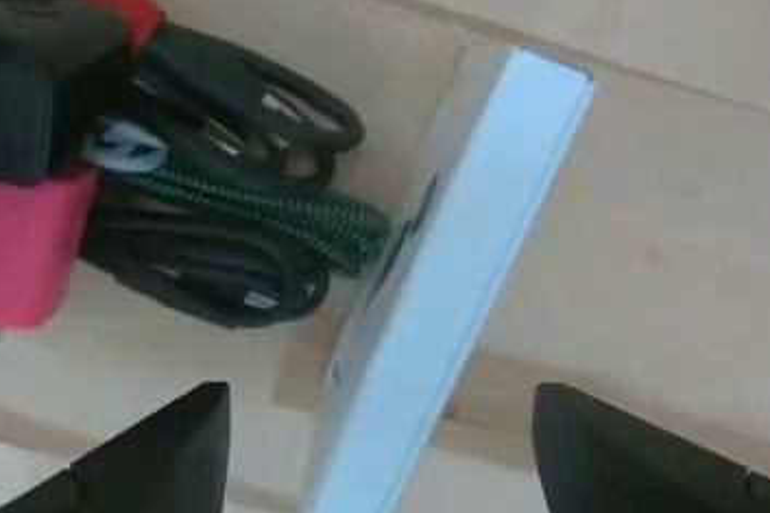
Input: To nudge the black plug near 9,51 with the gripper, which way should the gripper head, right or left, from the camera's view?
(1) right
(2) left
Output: 2
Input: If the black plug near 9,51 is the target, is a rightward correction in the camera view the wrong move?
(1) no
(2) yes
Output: 2
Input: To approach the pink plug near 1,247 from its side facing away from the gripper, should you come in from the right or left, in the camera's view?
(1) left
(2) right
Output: 1
